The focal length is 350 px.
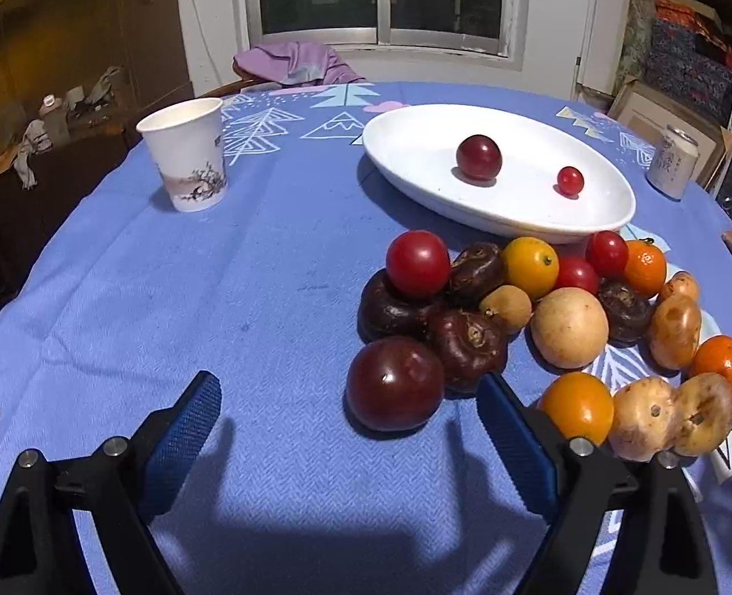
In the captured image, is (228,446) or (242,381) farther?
(242,381)

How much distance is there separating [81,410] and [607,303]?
303mm

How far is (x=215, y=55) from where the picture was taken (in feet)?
3.37

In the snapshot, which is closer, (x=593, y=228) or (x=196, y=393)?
(x=196, y=393)

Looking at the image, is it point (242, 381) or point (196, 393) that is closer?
point (196, 393)

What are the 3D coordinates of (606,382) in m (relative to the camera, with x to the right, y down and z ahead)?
(0.134, 0.048, 0.154)

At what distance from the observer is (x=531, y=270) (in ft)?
0.56

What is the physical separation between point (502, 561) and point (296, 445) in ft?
0.33

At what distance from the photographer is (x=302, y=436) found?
0.14 metres

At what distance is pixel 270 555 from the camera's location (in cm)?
10.3

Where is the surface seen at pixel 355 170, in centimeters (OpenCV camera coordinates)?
(-0.9, -11.6, 30.2)

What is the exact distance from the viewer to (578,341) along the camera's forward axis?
147 mm

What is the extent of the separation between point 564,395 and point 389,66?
1.41 m

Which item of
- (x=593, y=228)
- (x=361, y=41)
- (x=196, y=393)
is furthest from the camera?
(x=361, y=41)

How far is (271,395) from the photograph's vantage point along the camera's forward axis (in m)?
0.15

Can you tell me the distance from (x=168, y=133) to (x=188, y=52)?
129.0cm

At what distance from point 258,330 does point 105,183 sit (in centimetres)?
30.2

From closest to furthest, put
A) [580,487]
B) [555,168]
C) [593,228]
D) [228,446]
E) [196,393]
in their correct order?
[580,487] < [196,393] < [228,446] < [593,228] < [555,168]

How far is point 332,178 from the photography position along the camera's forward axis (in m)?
0.29

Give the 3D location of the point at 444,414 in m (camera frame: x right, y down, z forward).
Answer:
(0.036, 0.053, 0.148)

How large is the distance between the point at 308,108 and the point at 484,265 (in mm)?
393

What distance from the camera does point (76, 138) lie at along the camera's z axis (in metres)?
0.70

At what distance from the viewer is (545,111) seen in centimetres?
48.2
